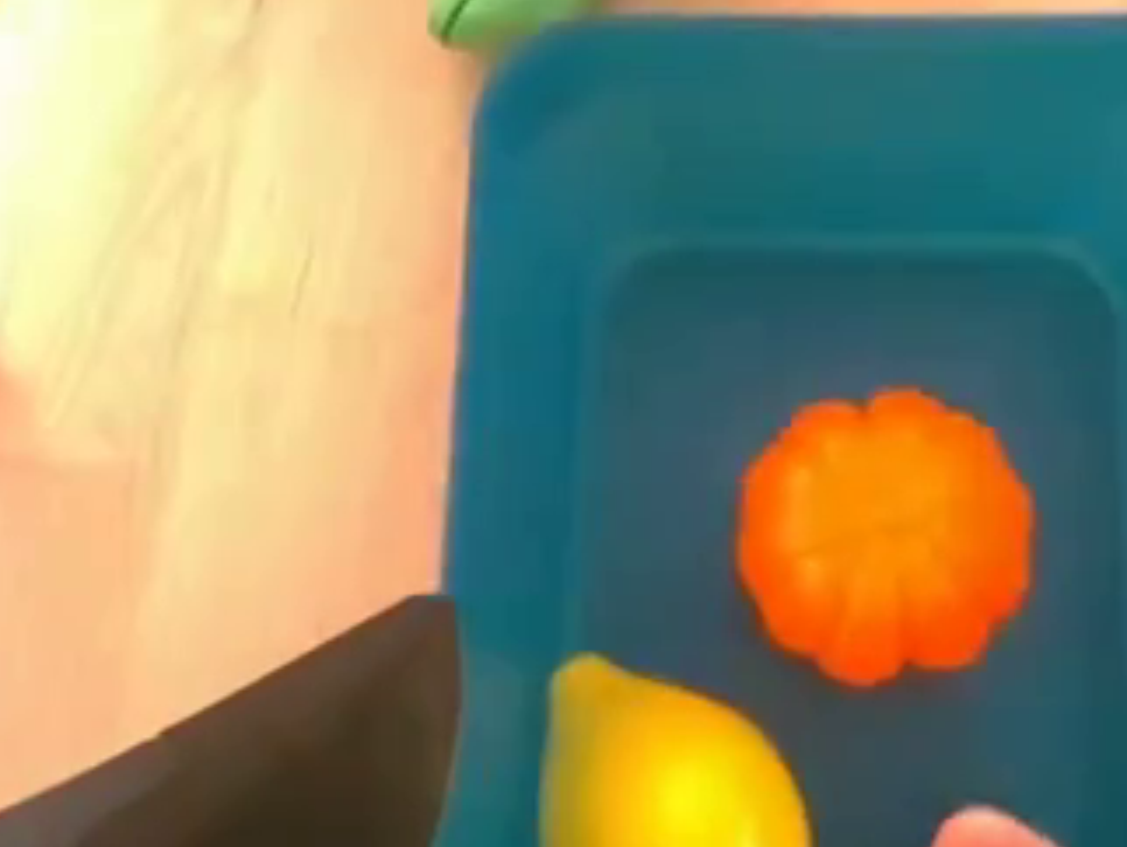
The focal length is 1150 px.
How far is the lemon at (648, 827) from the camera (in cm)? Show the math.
Physical size ≈ 4.4 cm
Opposite edges: (541, 817), (809, 844)
Size in the image = sqrt((809 - 541)^2 + (844 - 817)^2) = 269 px
Depth = focal length * physical size / size in the image = 1150 * 4.4 / 269 = 18.8 cm
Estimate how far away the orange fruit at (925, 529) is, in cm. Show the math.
Physical size ≈ 5.1 cm
Opposite edges: (736, 561), (1032, 511)
Size in the image = sqrt((1032 - 736)^2 + (561 - 511)^2) = 300 px
Depth = focal length * physical size / size in the image = 1150 * 5.1 / 300 = 19.6 cm
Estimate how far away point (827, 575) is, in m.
0.192
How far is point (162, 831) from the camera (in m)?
0.063
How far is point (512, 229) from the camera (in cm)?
19.0
